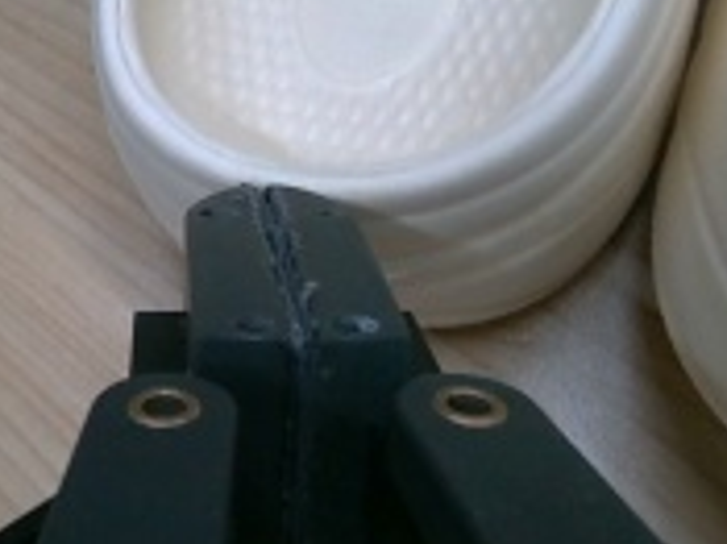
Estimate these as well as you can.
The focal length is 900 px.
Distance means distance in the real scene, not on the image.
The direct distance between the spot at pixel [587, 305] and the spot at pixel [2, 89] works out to 119 mm.
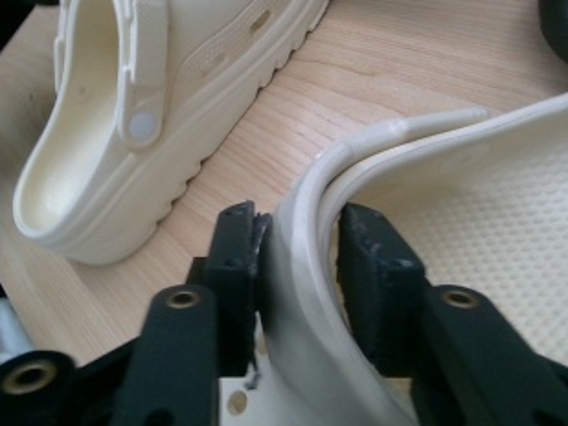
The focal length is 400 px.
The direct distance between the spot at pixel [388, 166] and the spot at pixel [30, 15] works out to 541 mm.
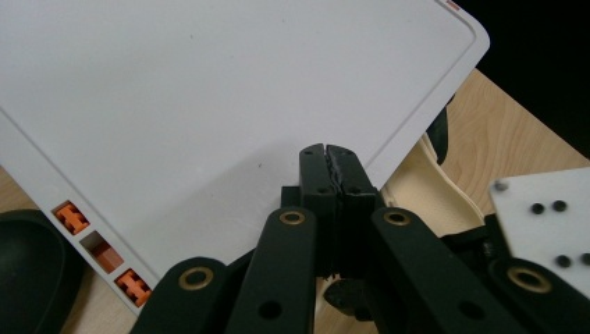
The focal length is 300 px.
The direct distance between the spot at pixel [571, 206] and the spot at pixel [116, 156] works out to 165 mm.
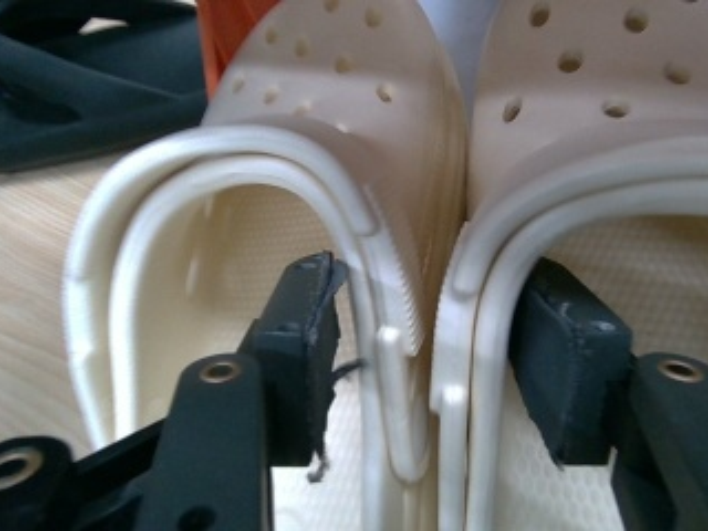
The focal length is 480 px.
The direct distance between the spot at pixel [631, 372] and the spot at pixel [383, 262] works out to 43 mm.
